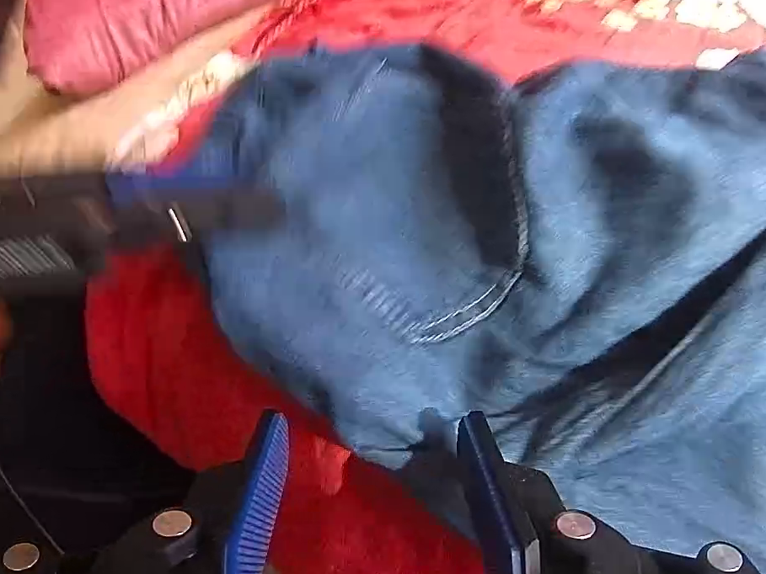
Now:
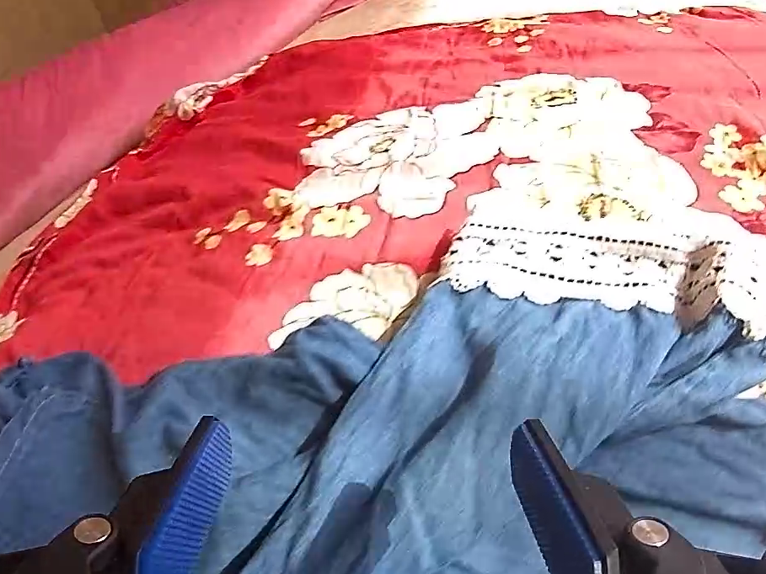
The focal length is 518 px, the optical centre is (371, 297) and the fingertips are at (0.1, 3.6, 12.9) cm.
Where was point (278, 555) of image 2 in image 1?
out of view
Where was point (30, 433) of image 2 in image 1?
[363, 102]
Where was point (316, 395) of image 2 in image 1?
out of view
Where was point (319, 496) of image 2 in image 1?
out of view
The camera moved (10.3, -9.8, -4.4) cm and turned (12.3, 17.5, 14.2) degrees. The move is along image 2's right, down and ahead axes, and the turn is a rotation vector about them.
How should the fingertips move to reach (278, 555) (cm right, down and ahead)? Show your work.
Same point in image 1: out of view, so can't triangulate
Estimated depth ≈ 17.2 cm
Right of the camera ≈ -3.4 cm
Down from the camera ≈ 9.5 cm
Offset = (right, down, depth) - fingertips = (-3.4, 9.5, 17.2) - (0.1, 3.6, 12.9) = (-3.5, 5.9, 4.3) cm
Would the fingertips close on that exact spot? no
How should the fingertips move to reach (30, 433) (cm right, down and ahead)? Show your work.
Same point in image 1: (363, 102)
Lens distortion: too large to triangulate
Estimated depth ≈ 23.8 cm
Right of the camera ≈ -19.2 cm
Down from the camera ≈ 7.7 cm
Offset = (right, down, depth) - fingertips = (-19.2, 7.7, 23.8) - (0.1, 3.6, 12.9) = (-19.3, 4.1, 10.9) cm
Would the fingertips close on that exact spot? no
